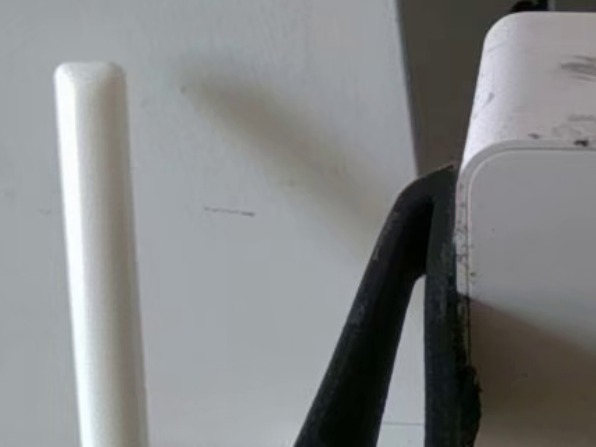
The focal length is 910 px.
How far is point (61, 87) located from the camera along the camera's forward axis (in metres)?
0.191

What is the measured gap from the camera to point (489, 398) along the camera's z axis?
0.349ft

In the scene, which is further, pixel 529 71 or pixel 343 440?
pixel 529 71

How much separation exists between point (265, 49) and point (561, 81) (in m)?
0.097

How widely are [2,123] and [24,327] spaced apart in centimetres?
6.6

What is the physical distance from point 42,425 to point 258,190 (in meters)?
0.121

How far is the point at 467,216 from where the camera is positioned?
0.315 feet

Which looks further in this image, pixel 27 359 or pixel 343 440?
pixel 27 359

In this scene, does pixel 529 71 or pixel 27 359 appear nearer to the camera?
pixel 529 71

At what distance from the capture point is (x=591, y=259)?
94 mm

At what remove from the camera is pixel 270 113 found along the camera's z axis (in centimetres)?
20.0

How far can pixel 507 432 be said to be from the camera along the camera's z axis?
4.27 inches

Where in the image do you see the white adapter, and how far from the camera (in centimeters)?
(591, 283), 9.6 centimeters

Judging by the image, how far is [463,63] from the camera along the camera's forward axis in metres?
0.168

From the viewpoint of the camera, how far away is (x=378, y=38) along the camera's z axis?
183mm

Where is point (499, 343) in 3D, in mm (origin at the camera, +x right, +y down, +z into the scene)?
(23, 14, 102)

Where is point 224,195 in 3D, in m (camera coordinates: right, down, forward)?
(-0.015, -0.006, 0.217)
